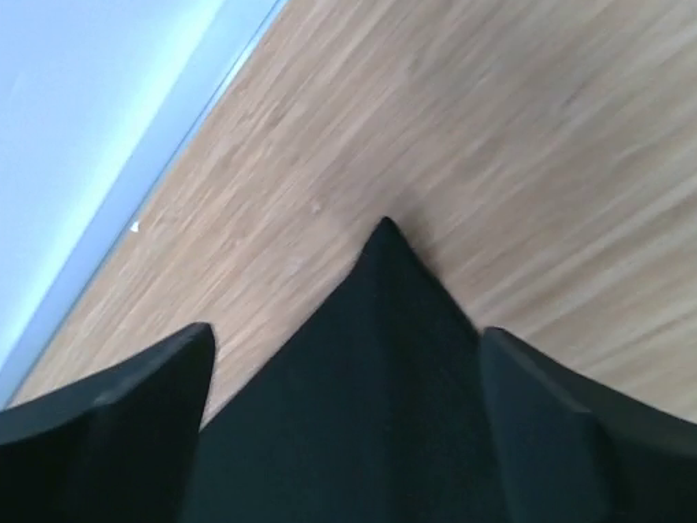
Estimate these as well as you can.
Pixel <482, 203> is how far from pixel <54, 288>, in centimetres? 29.7cm
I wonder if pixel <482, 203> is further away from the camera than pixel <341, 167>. nope
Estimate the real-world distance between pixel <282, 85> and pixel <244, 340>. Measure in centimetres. 12.6cm
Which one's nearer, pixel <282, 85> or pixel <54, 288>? pixel <282, 85>
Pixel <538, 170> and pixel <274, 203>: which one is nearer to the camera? pixel <538, 170>
